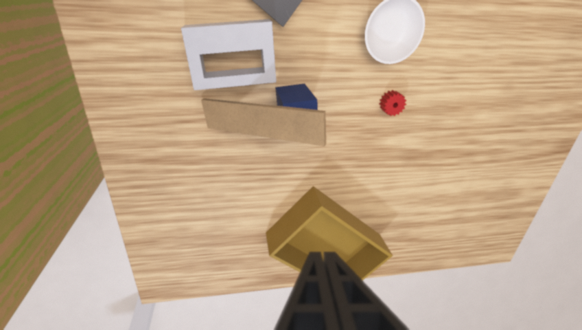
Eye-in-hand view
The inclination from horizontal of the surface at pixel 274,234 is 90 deg.
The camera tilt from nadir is 31 deg.
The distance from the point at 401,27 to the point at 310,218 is 0.341 m.
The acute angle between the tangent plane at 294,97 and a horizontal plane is 90 deg.
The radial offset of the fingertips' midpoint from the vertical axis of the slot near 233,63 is 0.028 m.
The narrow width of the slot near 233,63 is 0.032 m.
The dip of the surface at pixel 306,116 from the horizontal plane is 37 deg.
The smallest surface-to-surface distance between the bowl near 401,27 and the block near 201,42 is 0.134 m.
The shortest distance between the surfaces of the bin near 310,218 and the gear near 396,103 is 0.186 m.
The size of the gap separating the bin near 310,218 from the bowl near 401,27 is 0.248 m.
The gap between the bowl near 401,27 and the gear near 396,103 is 0.051 m.
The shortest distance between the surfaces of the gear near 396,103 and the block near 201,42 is 0.187 m.
